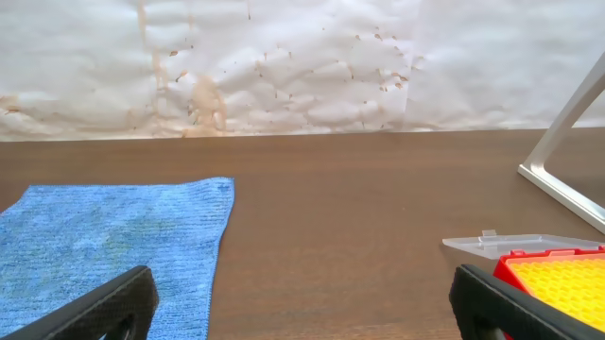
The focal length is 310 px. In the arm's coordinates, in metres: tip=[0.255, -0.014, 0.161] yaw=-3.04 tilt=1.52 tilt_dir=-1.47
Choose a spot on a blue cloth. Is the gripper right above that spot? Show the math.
Blue cloth: at (82, 231)
Spot straight below the gripper: below the image
Offset right in the image ≈ -0.267 m
Offset up in the image ≈ 0.195 m
Image right, in the arm's axes = (cos(yaw), sin(yaw)) = (cos(-3.04), sin(-3.04)) = (-0.995, -0.101)
Image up, in the arm's axes = (-sin(yaw), cos(yaw)) = (0.101, -0.995)
Move = offset right * image right + offset up * image up = -0.267 * (-0.995, -0.101) + 0.195 * (0.101, -0.995) = (0.285, -0.167) m
New position = tip + move = (0.255, -0.014) + (0.285, -0.167) = (0.540, -0.181) m
Length of the move = sqrt(0.285^2 + (-0.167)^2) = 0.330 m
Lined up (within 0.02 m)? 0.330 >= 0.02, so no
